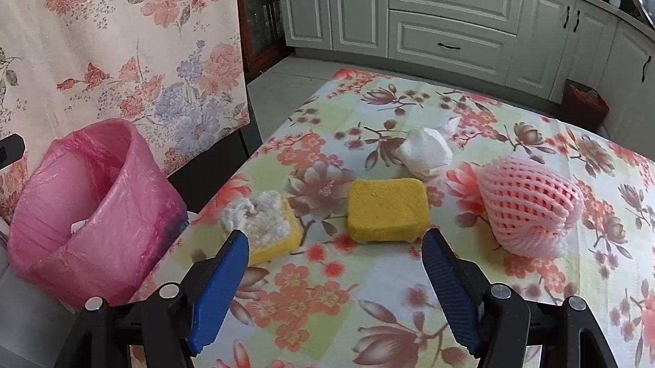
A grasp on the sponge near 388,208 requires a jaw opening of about 7 centimeters.
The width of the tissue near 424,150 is 5 centimeters.
